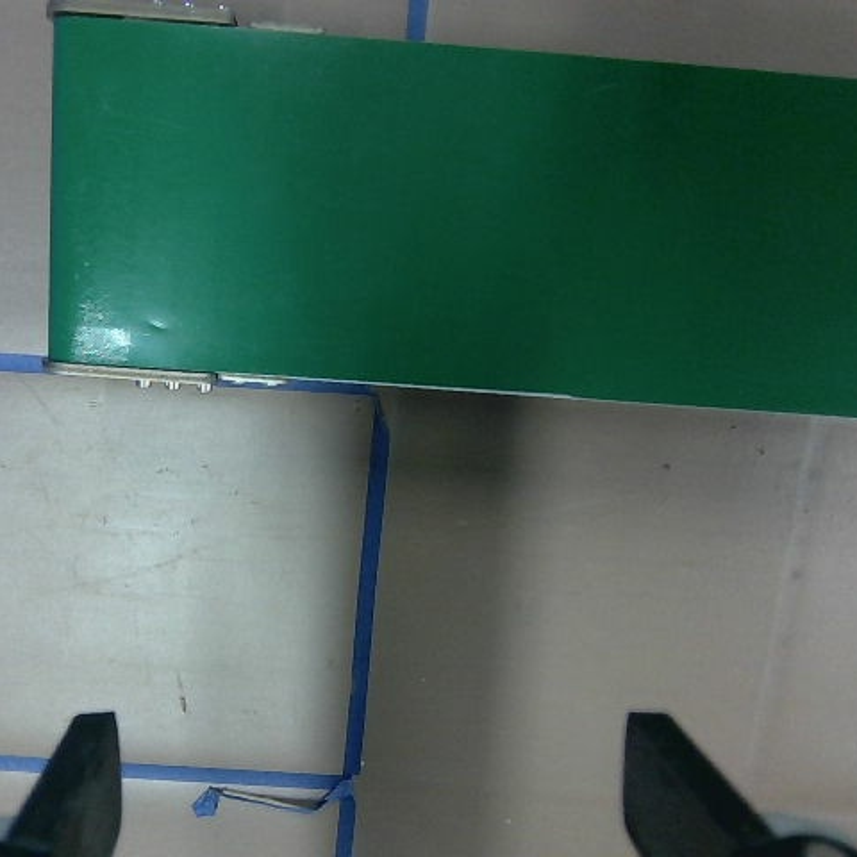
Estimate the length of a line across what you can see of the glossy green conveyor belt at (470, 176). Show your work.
Physical span: about 14.9 cm
Endpoints: (457, 385), (479, 49)
Apparent span = sqrt((479 - 457)^2 + (385 - 49)^2) = 337 px
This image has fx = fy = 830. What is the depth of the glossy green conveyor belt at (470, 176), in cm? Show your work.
Depth = focal length * physical span / apparent span = 830 * 14.9 / 337 = 36.7 cm
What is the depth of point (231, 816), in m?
0.50
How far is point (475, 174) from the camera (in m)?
0.37
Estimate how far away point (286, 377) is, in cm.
38.7
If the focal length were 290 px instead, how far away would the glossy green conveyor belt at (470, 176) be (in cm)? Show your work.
Depth = focal length * physical span / apparent span = 290 * 14.9 / 337 = 12.8 cm
